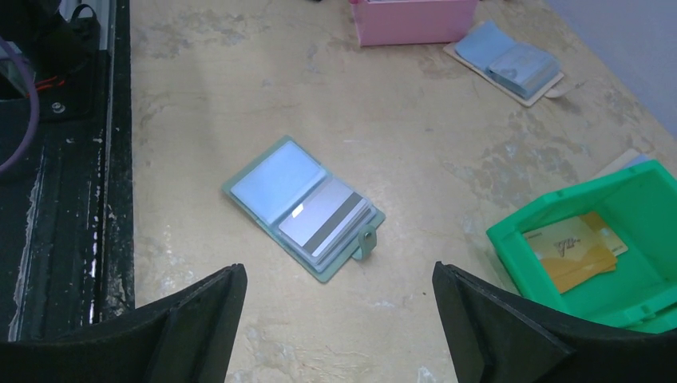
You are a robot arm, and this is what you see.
Estimate depth: pixel 332,54. (Unit: cm)
Approximately 52.3 cm.
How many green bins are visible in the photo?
One
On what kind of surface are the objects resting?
A beige, mottled tabletop
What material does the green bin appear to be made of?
Plastic
